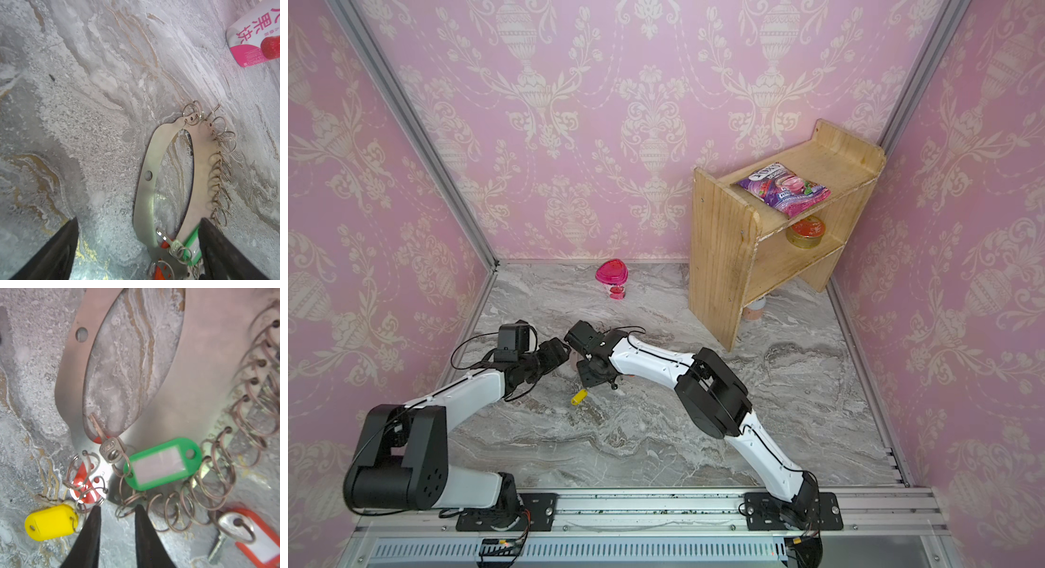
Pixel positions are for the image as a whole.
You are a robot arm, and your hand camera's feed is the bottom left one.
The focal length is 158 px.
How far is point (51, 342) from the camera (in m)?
0.113
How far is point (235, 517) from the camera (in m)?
0.097
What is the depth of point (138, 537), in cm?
7.6
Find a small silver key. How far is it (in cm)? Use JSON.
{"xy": [111, 447], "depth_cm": 10.9}
